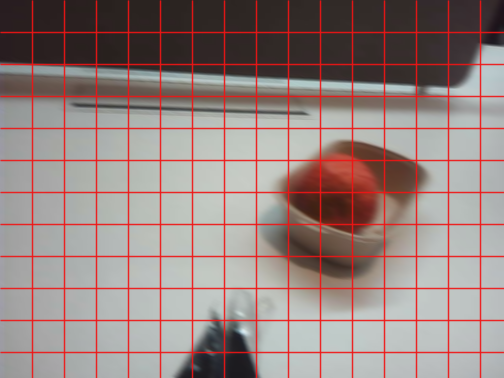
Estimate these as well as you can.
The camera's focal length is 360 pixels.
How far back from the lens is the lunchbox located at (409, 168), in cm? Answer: 40.2
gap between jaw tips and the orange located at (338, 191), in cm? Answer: 23.3
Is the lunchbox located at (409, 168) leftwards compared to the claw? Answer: No.
